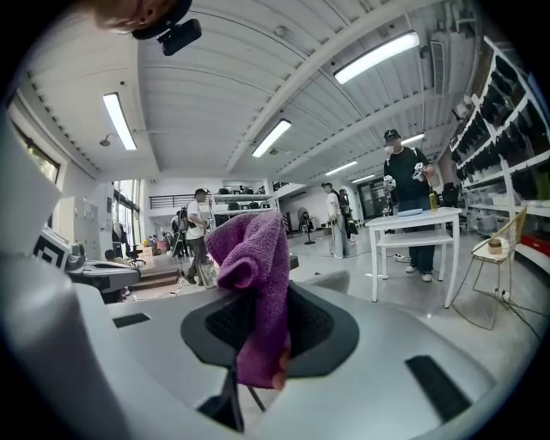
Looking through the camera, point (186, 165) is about ten feet away.
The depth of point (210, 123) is seven feet.
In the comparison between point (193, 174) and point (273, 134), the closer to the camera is point (273, 134).
